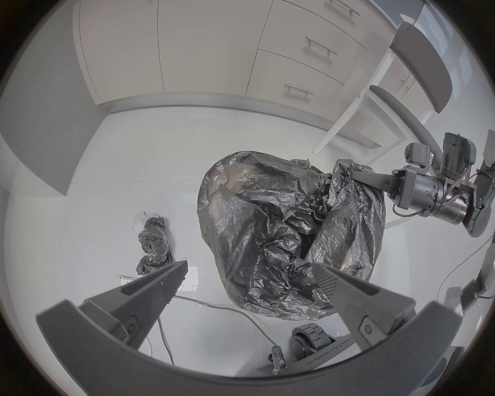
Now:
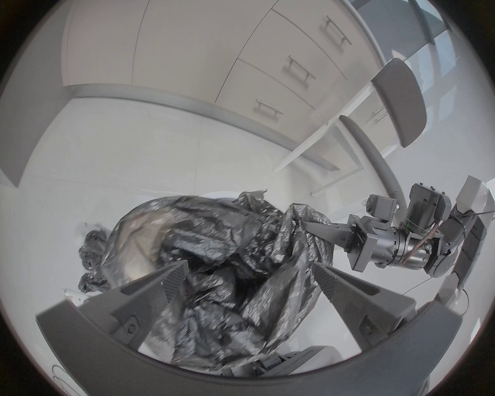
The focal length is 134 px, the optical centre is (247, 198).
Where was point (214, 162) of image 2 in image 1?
[256, 149]
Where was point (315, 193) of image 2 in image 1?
hidden
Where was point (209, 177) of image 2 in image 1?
hidden
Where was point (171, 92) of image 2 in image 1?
[203, 92]
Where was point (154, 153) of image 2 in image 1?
[199, 148]
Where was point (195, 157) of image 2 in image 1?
[237, 147]
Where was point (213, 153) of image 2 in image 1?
[253, 141]
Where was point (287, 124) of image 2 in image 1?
[319, 104]
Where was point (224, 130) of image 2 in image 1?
[259, 120]
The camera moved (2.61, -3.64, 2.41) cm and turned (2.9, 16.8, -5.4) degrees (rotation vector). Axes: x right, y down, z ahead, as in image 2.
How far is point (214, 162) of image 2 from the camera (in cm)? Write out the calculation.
Match in image 1: (256, 149)
Lens distortion: small
Without the rotation = (256, 149) rotated by (-2.9, -16.8, 5.4) degrees = (221, 155)
Disparity in x = 221 - 214 = 7 px, too small to triangulate
Depth ≈ 53.3 cm
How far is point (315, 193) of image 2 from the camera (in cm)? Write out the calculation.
Match in image 1: hidden, so can't triangulate
Depth ≈ 81.2 cm
